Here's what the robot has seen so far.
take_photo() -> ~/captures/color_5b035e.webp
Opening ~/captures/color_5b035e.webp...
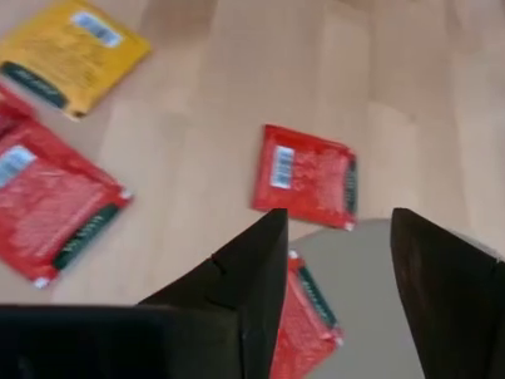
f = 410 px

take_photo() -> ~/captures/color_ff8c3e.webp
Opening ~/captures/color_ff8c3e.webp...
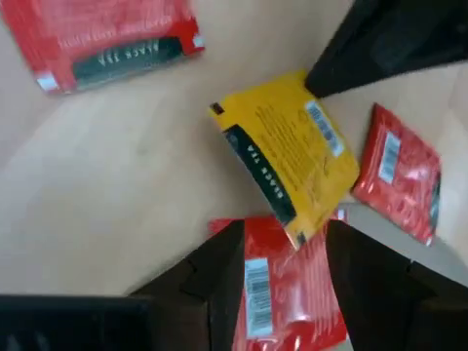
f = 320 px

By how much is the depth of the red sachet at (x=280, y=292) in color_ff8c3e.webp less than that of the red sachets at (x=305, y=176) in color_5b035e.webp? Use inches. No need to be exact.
6 inches

